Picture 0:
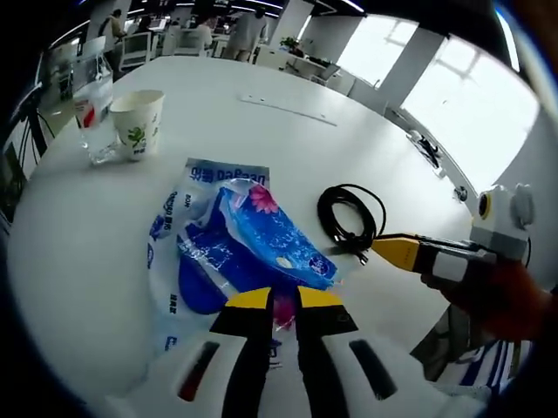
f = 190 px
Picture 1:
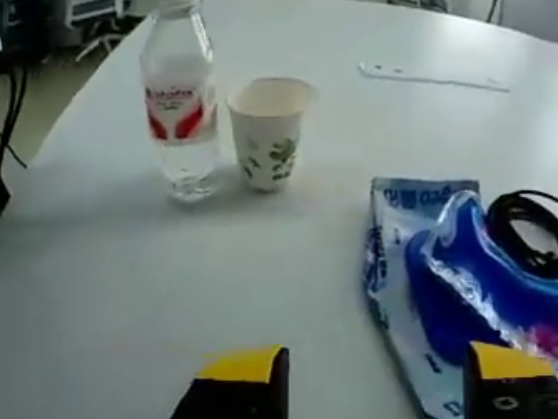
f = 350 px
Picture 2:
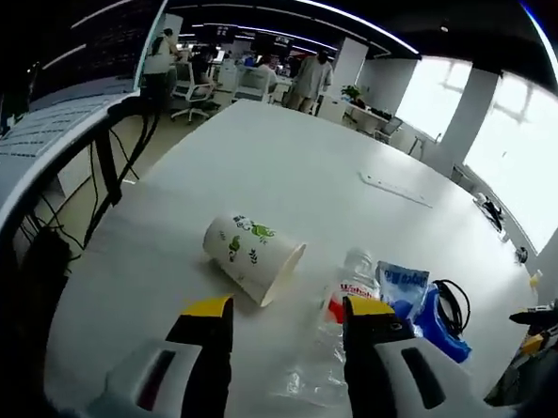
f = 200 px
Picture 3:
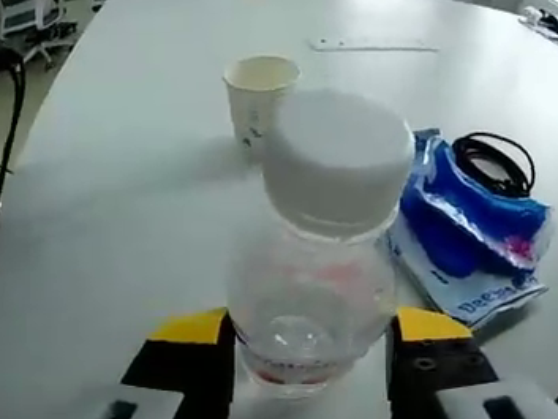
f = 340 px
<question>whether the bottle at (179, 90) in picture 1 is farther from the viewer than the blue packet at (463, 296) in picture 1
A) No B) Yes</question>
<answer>B</answer>
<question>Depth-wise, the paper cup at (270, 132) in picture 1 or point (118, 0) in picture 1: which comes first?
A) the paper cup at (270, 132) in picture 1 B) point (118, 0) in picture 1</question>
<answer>A</answer>
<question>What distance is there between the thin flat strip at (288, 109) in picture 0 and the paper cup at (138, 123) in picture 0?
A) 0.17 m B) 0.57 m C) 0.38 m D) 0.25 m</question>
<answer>C</answer>
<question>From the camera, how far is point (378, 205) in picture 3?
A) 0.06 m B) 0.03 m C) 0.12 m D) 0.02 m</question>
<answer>A</answer>
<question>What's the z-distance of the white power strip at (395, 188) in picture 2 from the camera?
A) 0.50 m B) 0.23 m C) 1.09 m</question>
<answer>A</answer>
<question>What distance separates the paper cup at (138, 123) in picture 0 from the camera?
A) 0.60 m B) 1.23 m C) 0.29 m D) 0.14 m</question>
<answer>D</answer>
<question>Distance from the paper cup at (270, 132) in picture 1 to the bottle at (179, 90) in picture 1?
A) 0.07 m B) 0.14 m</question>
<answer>A</answer>
